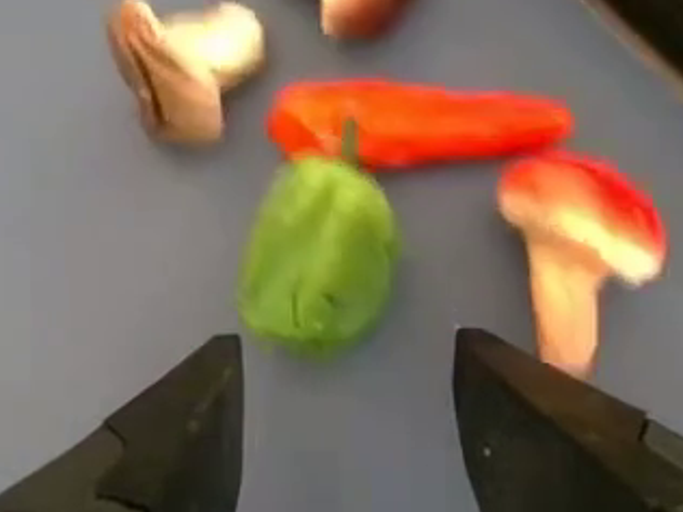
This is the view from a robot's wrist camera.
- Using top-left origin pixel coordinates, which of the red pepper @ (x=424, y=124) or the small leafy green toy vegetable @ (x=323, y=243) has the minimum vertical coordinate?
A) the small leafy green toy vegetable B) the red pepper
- B
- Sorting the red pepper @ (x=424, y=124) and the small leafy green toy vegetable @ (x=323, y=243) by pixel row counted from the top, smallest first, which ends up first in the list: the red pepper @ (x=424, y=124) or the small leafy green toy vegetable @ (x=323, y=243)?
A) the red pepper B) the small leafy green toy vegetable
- A
